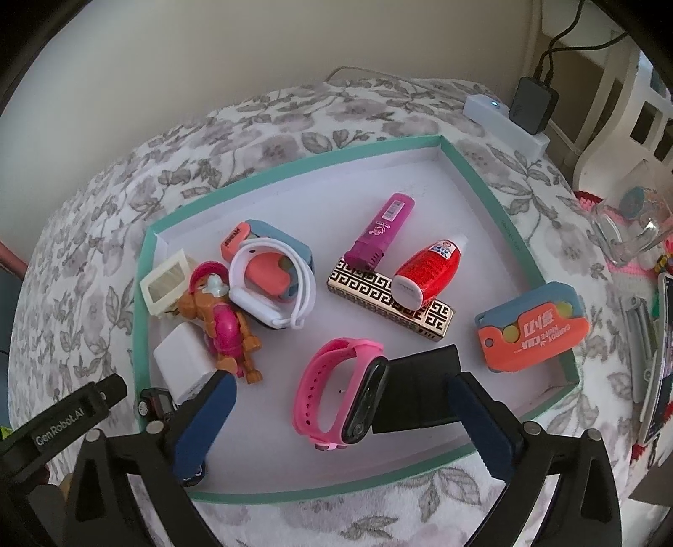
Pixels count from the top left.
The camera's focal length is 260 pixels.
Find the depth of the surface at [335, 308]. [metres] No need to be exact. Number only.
0.17
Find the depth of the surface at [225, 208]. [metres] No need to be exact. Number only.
0.21
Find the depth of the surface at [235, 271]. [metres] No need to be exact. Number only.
0.15
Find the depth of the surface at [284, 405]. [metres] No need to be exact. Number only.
0.15
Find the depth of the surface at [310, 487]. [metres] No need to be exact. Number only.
0.13
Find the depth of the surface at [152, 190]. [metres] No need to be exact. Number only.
0.26
